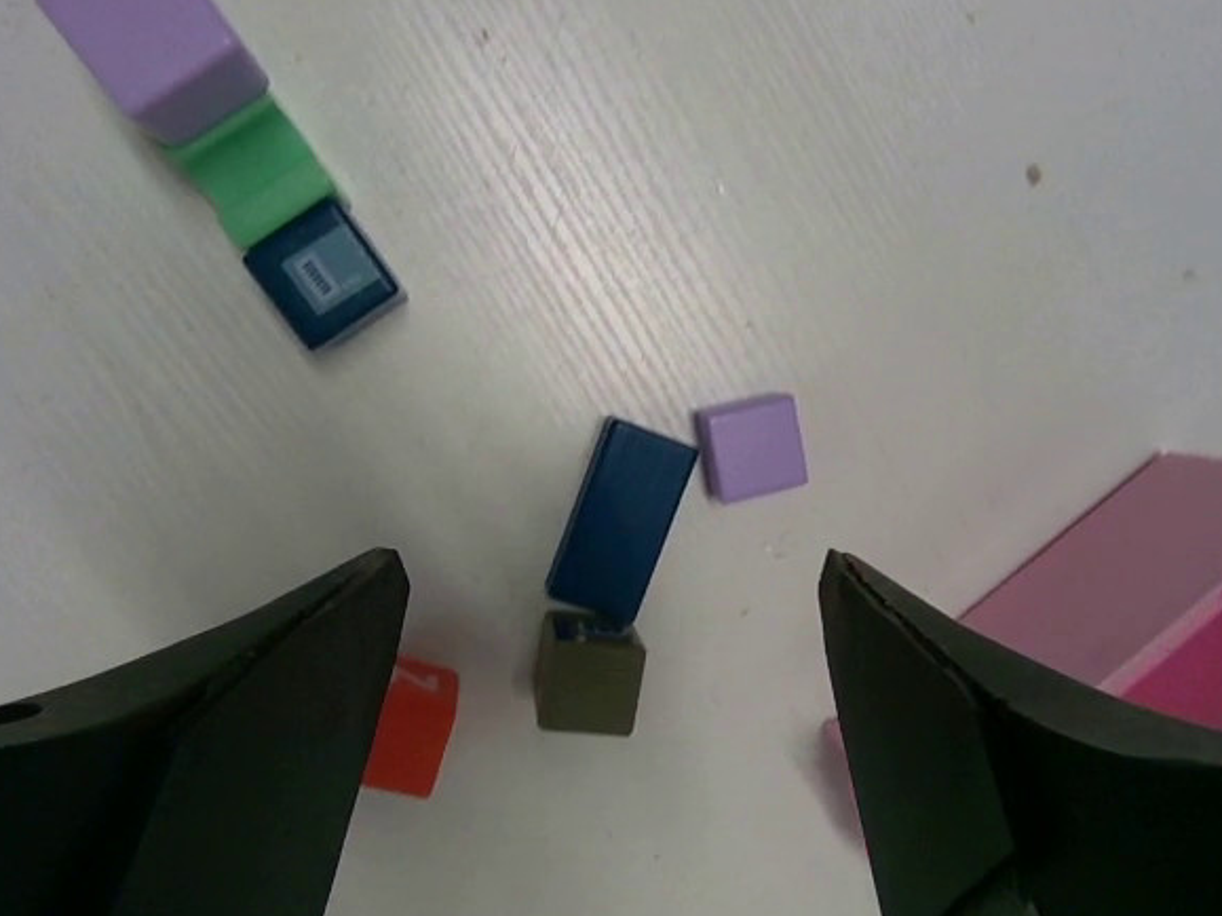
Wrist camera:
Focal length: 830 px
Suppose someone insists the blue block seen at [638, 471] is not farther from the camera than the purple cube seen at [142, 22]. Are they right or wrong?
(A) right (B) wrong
(B)
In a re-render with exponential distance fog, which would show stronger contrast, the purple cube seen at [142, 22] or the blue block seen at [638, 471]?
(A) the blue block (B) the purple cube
(B)
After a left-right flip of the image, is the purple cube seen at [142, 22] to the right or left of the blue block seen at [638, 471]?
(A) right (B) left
(A)
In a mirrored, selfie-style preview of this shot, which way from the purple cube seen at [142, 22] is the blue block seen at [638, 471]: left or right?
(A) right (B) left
(B)
